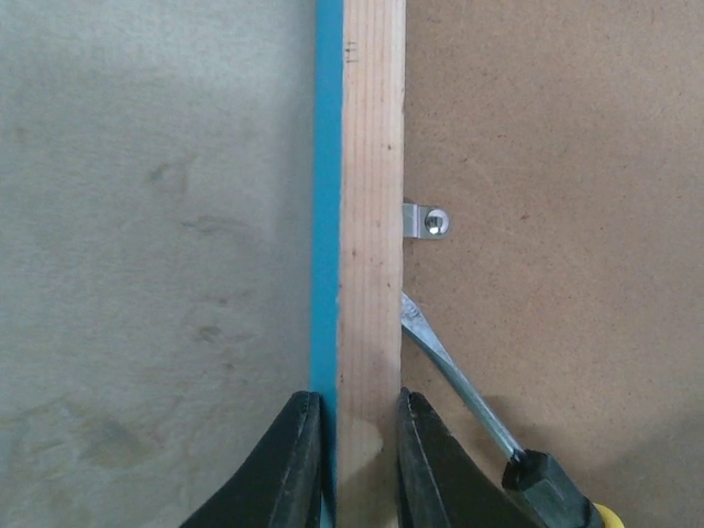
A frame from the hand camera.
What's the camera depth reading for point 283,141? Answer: 4.0 inches
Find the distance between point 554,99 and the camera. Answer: 4.6 inches
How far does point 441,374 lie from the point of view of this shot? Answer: 4.1 inches
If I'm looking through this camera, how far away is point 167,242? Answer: 3.6 inches
